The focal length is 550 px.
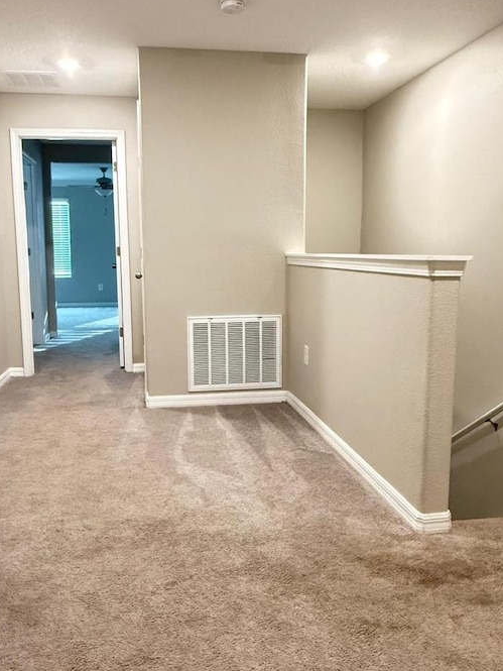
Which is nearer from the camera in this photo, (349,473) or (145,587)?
(145,587)

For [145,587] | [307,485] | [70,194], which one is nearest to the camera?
[145,587]

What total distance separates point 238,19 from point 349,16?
599 mm

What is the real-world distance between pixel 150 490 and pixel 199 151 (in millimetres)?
2174

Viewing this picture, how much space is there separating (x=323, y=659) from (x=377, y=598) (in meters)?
0.32

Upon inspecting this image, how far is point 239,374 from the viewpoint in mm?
3746

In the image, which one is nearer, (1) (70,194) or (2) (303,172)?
(2) (303,172)

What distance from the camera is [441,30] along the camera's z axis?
3164 mm

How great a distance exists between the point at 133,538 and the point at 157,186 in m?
2.25

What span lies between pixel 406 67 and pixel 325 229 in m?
1.62

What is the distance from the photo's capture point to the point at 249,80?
11.5 ft

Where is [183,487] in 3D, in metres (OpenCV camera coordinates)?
(-0.30, 0.68, 2.44)

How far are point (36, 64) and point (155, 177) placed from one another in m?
1.16

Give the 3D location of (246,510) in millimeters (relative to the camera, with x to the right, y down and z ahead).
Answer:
(-22, 710, 2240)

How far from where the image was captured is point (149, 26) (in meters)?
3.01

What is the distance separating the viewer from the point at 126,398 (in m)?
3.94

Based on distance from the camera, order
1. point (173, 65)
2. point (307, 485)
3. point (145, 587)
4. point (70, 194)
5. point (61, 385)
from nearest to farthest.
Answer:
point (145, 587) < point (307, 485) < point (173, 65) < point (61, 385) < point (70, 194)

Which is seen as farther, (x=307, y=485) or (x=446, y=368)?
(x=307, y=485)

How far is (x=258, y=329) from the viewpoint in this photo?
3732 millimetres

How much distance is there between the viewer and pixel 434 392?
1975mm

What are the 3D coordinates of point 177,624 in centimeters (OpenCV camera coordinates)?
(-21, 82, 156)

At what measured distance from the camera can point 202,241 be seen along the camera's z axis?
3597 mm

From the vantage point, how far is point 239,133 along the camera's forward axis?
355cm
